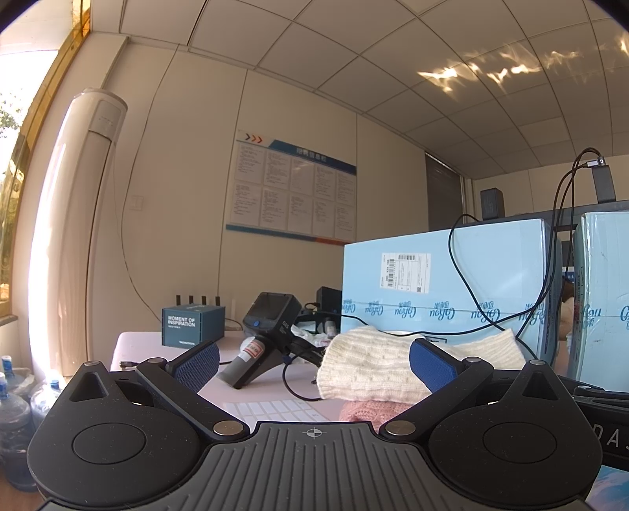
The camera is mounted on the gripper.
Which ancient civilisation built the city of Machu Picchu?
The Inca civilisation

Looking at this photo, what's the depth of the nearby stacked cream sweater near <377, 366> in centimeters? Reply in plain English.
30 centimetres from the camera.

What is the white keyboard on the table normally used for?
It is normally used for typing text and commands into a computer.

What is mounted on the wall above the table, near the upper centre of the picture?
A printed notice board

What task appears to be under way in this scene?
A gripper appears to be handling or stacking folded knitted items on a table.

